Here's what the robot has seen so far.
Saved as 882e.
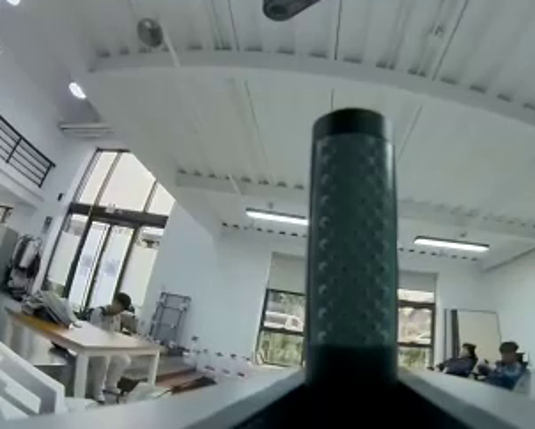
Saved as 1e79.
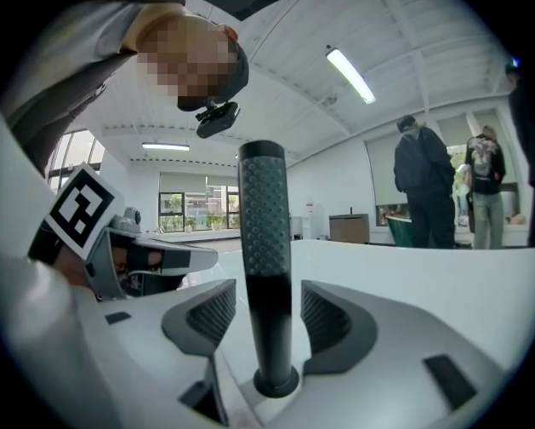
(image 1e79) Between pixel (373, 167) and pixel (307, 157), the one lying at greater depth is pixel (307, 157).
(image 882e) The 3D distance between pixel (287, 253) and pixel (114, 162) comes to 5.58 metres.
